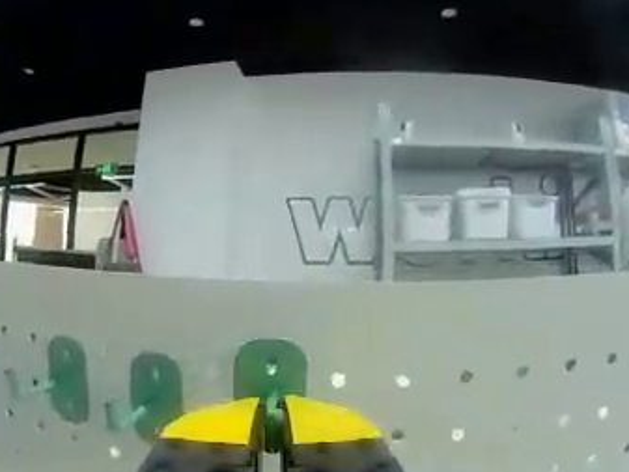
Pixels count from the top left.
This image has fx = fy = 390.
What depth does the camera see the upright pegboard mounting plate located at 542,409 at?
[A] 0.5 ft [B] 0.2 ft
Answer: A
What depth does the camera see point 254,131 at?
[A] 19.7 ft [B] 9.0 ft
Answer: B
What depth does the camera see point 56,305 at?
[A] 0.5 ft [B] 1.0 ft
Answer: A
What depth does the camera see point 562,181 at?
[A] 2.2 ft [B] 16.2 ft [C] 4.3 ft [D] 8.3 ft
Answer: D
What depth does the camera see point 90,120 at?
[A] 11.1 ft [B] 34.4 ft [C] 60.5 ft [D] 19.6 ft
Answer: A
What depth does the camera see point 338,150 at?
[A] 8.8 ft [B] 2.1 ft [C] 18.2 ft [D] 4.3 ft
Answer: A
Out of point 116,142 and point 260,347, which is closer in?
[A] point 116,142 [B] point 260,347
Answer: B
Please compute the straight-line distance between point 116,142 and the upright pegboard mounting plate located at 542,409.
[A] 6.2 ft [B] 26.7 ft [C] 3.0 ft [D] 12.8 ft
Answer: D
